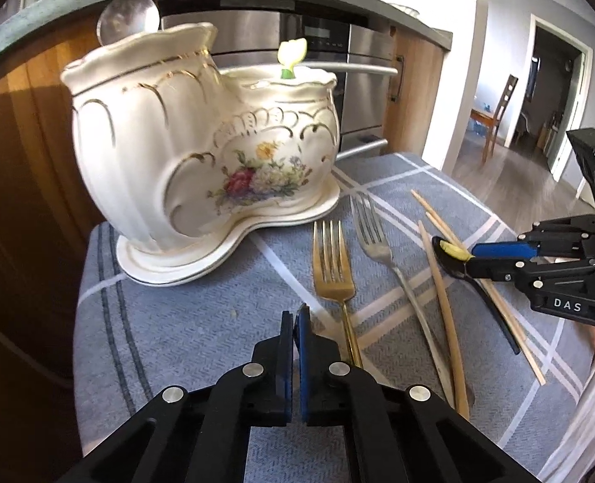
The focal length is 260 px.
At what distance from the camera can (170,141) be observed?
0.095 m

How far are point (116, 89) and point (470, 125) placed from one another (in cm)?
356.2

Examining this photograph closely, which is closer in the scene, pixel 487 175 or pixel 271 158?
pixel 271 158

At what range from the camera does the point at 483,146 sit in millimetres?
2098

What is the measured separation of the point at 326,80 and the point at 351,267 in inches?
5.03

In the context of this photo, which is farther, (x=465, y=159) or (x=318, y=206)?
(x=465, y=159)

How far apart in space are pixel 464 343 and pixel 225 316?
15.8 centimetres

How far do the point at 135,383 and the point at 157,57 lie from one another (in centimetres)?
16.5

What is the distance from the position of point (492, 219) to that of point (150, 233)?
329 mm

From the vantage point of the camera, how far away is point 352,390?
65mm

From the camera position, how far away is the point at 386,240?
8.10 inches

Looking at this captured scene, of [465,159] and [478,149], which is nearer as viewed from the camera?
[465,159]

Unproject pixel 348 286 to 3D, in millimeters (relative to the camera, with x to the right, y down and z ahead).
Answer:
(34, 30, 170)

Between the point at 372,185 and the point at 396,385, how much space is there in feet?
0.677

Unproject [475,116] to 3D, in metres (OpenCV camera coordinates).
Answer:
(1.463, -1.059, 1.573)

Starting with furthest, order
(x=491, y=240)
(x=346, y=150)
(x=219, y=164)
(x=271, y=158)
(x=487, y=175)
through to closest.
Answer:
(x=487, y=175)
(x=346, y=150)
(x=491, y=240)
(x=271, y=158)
(x=219, y=164)

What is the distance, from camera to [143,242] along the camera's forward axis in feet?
0.430

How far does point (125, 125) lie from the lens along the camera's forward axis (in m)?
0.081

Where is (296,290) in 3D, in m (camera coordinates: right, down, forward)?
(-0.001, 0.032, 0.167)

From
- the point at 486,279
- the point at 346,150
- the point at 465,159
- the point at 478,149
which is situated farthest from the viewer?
the point at 478,149

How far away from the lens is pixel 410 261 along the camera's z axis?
0.622ft

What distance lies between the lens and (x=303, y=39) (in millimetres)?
158

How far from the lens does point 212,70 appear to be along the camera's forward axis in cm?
10.3
